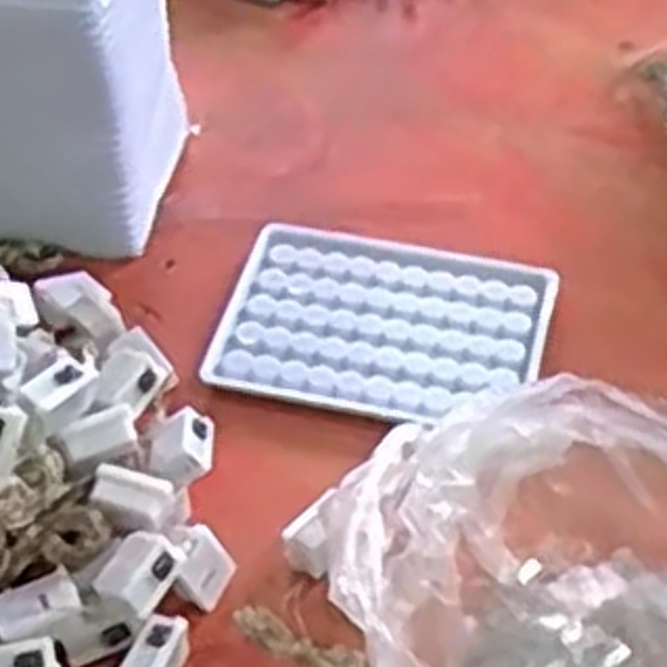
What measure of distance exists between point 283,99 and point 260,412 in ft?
0.67

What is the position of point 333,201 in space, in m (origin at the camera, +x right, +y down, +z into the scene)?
(0.000, -0.060, 0.595)

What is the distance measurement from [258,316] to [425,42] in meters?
0.22

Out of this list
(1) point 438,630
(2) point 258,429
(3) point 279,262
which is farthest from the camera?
(3) point 279,262

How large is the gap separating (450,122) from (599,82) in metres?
0.08

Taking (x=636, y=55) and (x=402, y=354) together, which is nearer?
(x=402, y=354)

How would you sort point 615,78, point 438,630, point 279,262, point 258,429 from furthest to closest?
point 615,78, point 279,262, point 258,429, point 438,630

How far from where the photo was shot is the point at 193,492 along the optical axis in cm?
46.7

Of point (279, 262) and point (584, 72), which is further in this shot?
point (584, 72)

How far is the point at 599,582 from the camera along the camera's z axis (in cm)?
45.4

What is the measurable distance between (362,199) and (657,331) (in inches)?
5.79

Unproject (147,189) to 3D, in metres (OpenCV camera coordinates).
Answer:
(-0.080, -0.063, 0.566)

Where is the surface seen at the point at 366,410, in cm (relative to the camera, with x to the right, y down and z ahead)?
(1.3, 3.0, 50.1)

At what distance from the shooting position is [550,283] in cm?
54.3

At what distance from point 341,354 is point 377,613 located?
0.15 meters

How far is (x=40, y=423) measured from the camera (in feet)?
1.39

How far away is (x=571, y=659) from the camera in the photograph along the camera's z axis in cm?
42.3

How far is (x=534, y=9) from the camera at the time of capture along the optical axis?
70.4 centimetres

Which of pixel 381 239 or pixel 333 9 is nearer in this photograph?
pixel 381 239

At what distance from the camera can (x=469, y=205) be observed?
23.24 inches

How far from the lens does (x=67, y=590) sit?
427 mm

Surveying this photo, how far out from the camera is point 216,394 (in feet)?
1.68
